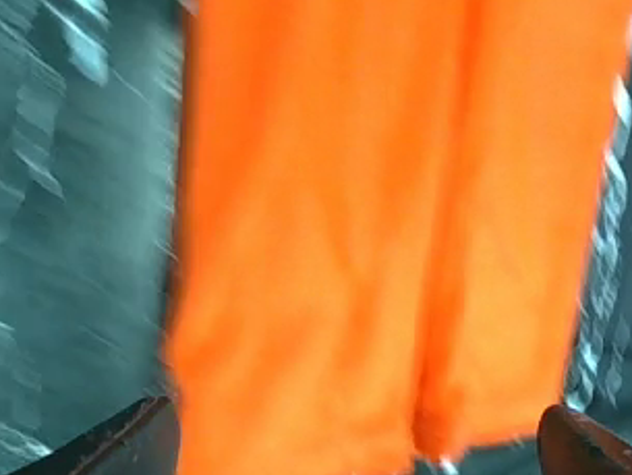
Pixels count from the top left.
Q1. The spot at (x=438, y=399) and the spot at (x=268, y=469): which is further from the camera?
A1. spot at (x=438, y=399)

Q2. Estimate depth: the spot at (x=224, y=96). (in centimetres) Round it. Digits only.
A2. 24

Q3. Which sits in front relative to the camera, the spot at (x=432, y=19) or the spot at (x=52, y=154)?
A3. spot at (x=52, y=154)

